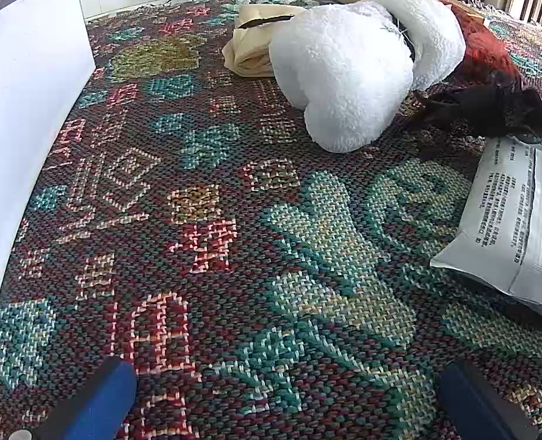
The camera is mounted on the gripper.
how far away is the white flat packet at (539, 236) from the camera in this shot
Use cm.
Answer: 11.4 cm.
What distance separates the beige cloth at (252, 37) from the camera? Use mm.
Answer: 229 mm.
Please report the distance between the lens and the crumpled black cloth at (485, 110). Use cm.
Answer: 15.6 cm.
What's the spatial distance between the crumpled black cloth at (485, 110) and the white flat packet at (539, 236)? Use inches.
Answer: 3.0 in.
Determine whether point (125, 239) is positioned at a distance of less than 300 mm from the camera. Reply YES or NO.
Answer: YES.
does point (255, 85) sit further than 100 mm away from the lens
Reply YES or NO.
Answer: YES.
